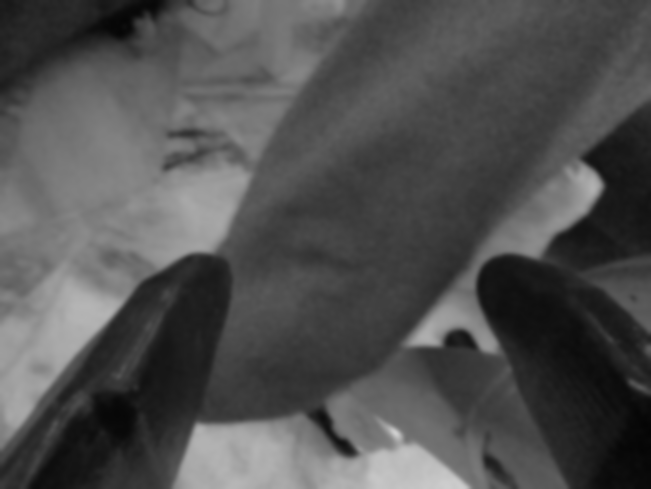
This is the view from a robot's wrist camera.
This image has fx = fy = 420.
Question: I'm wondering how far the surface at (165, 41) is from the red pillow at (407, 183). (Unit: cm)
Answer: 96.6 centimetres

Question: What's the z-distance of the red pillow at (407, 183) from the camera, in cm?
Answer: 10.1 centimetres

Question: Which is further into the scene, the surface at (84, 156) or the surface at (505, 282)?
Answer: The surface at (84, 156)

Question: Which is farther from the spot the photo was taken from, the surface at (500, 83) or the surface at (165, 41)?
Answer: The surface at (165, 41)

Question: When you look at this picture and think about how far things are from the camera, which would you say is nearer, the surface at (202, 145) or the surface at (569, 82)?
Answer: The surface at (569, 82)

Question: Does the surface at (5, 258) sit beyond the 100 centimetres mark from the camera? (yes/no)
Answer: No

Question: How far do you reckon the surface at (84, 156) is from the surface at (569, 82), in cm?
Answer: 90.5 centimetres

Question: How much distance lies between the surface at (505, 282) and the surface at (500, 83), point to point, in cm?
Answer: 4.7 centimetres

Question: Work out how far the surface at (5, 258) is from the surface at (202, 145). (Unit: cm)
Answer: 39.8 centimetres

